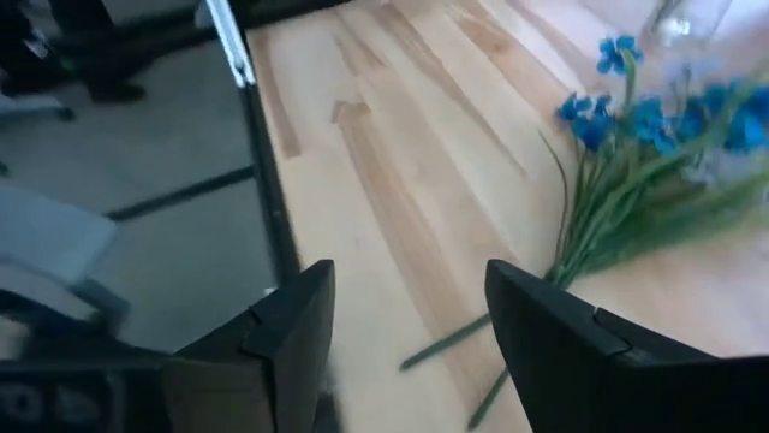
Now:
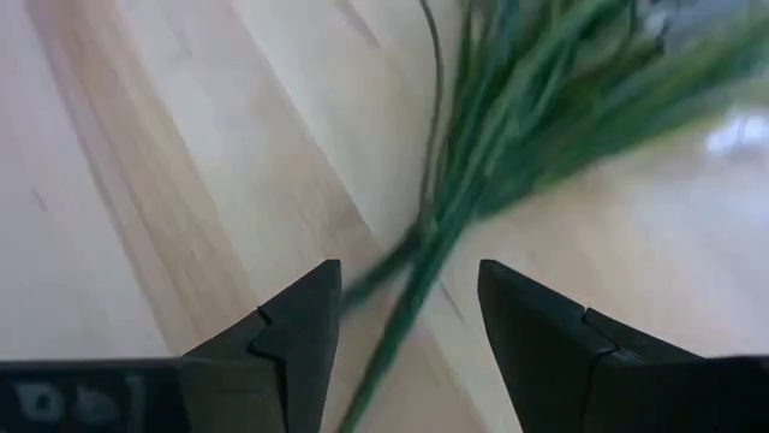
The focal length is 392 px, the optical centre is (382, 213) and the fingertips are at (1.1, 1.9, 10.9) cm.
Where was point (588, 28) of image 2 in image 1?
[652, 177]
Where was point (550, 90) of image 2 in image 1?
[629, 209]
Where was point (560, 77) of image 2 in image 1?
[635, 202]
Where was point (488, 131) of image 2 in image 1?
[592, 226]
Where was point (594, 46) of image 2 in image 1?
[656, 188]
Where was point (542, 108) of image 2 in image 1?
[624, 217]
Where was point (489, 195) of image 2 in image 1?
[591, 258]
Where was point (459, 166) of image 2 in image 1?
[576, 242]
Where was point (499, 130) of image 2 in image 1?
[598, 226]
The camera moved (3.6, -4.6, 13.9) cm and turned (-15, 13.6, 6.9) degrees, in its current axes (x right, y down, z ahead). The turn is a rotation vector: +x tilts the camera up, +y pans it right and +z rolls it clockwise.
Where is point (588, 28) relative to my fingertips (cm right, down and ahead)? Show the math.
Match in image 1: (652, 177)
Lens distortion: too large to triangulate
Estimated depth: about 15.7 cm
Right of the camera: about 8.4 cm
Down from the camera: about -7.5 cm
Offset = (right, down, depth) - fingertips = (8.4, -7.5, 15.7) - (1.1, 1.9, 10.9) = (7.3, -9.4, 4.8) cm
Would the fingertips close on that exact spot? no
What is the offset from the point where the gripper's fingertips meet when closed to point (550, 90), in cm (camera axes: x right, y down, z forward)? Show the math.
Match in image 1: (629, 209)
Lens distortion: small, but there's too little parallax to triangulate reliably
Estimated depth: about 15.3 cm
Right of the camera = (x - centre x) * depth / focal length = (550 - 382) * 15.3 / 392 = 6.6 cm
Down from the camera = (y - centre y) * depth / focal length = (90 - 213) * 15.3 / 392 = -4.8 cm
Offset = (right, down, depth) - fingertips = (6.6, -4.8, 15.3) - (1.1, 1.9, 10.9) = (5.5, -6.7, 4.4) cm
Would the fingertips close on that exact spot? no
